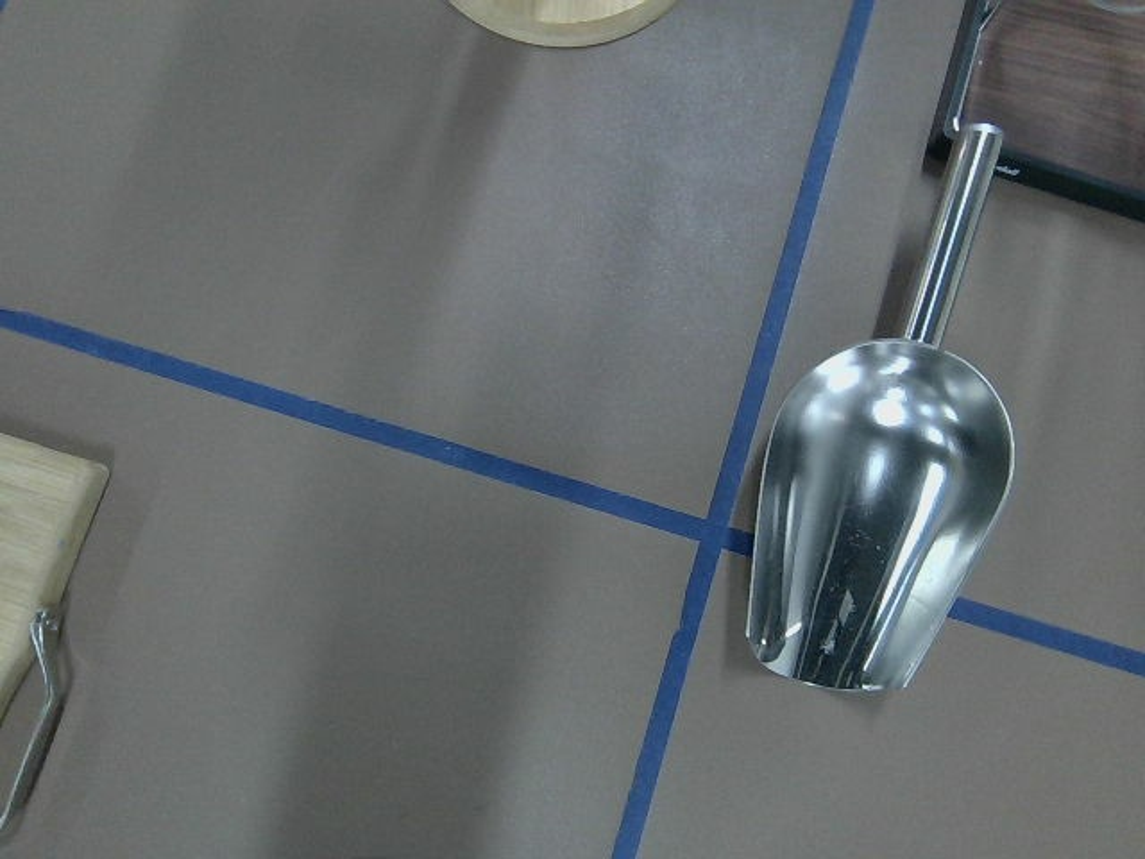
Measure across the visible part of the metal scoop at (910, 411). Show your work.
Real size ≈ 8.3 cm
Endpoints: (820, 366), (1012, 462)
Apparent size = √((1012 - 820)² + (462 - 366)²) = 215 px
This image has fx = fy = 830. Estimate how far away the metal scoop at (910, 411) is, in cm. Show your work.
Distance = focal length × real size / apparent size = 830 × 8.3 / 215 = 32.0 cm
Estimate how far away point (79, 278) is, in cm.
37.3
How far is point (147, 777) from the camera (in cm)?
34.2
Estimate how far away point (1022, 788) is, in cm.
35.0
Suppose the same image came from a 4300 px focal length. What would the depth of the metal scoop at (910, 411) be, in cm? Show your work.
Distance = focal length × real size / apparent size = 4300 × 8.3 / 215 = 166.0 cm
